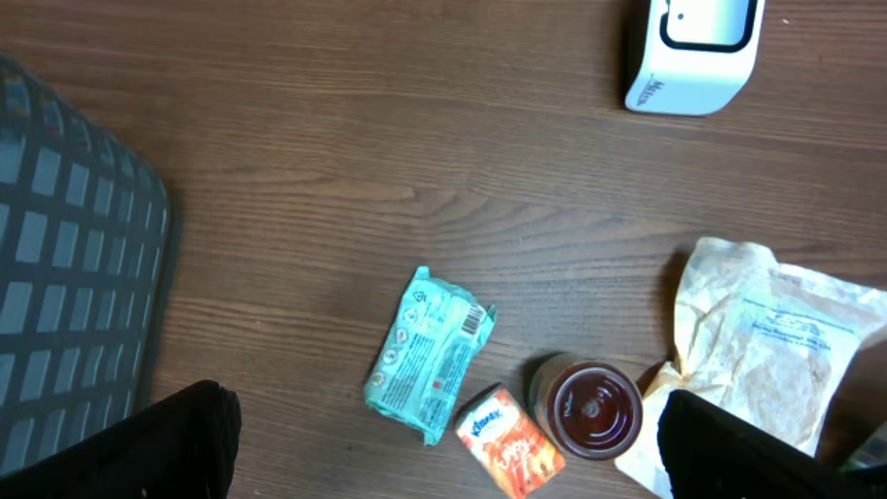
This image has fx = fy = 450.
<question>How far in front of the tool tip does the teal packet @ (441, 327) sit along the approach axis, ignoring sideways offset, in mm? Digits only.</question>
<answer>231</answer>
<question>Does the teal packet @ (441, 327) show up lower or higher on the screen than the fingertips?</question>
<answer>Higher.</answer>
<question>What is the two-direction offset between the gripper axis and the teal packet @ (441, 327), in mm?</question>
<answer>3 left, 146 down</answer>
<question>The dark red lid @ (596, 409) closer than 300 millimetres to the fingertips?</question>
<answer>Yes.</answer>
